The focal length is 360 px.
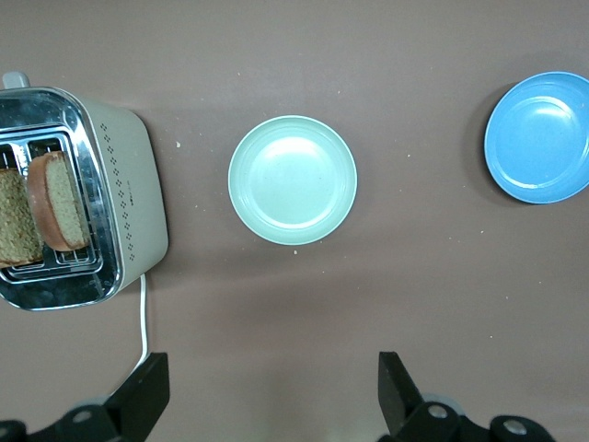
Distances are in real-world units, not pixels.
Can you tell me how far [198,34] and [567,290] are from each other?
741 millimetres

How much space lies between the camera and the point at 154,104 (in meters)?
0.549

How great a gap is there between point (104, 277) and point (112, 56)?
34.4cm

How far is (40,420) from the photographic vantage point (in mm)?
644

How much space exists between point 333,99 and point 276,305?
34.9 cm

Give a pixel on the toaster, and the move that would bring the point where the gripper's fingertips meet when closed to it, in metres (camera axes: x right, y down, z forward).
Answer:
(129,194), offset (-0.203, -0.101, 0.286)

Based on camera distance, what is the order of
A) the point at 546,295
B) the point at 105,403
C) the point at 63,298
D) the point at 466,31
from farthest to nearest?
1. the point at 546,295
2. the point at 466,31
3. the point at 63,298
4. the point at 105,403

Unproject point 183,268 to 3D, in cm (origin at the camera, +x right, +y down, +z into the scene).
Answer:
(-19.1, 7.3, 59.7)

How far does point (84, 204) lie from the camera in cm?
39.3

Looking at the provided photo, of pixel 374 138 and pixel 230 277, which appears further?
pixel 230 277

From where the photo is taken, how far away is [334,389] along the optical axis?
2.106 feet

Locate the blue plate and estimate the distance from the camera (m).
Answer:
(538, 139), 0.557 m

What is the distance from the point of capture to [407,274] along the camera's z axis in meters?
0.606

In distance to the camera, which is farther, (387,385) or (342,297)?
(342,297)

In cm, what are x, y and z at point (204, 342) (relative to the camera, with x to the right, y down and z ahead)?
(-16.2, 20.5, 62.2)

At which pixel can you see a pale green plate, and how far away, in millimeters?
(292, 180), 567 millimeters

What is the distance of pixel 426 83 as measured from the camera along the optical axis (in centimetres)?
55.0

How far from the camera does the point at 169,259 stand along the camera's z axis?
1.949 feet

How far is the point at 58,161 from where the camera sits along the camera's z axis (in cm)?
37.5

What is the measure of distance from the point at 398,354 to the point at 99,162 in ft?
1.817
